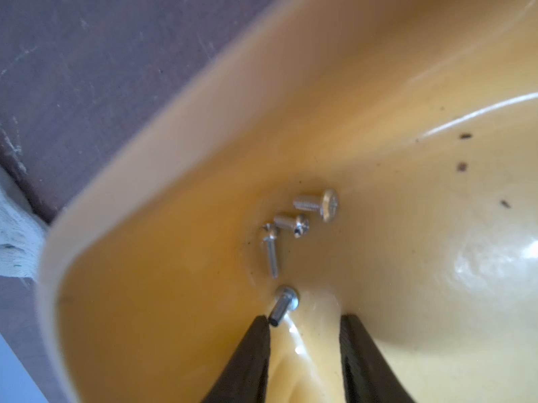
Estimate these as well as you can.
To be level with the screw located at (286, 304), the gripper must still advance 0.7 centimetres.
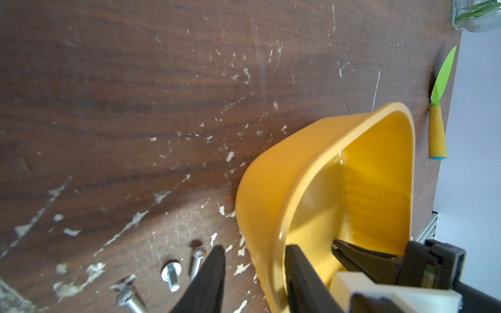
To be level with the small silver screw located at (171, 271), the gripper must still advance 0.8 centimetres.
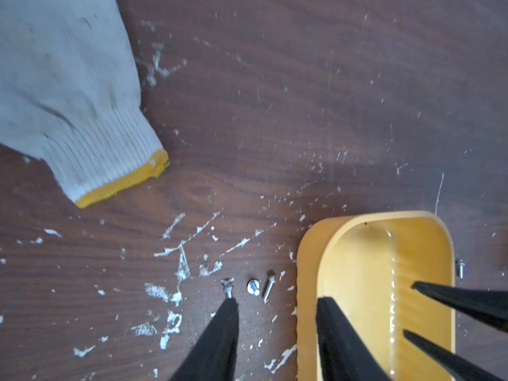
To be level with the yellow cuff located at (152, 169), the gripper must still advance 9.9 centimetres.
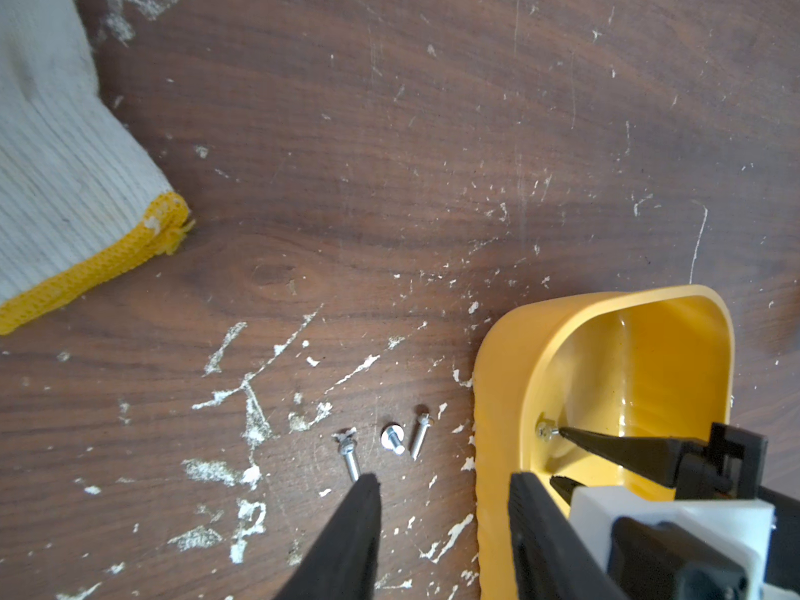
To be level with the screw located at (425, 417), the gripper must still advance 8.0 centimetres.
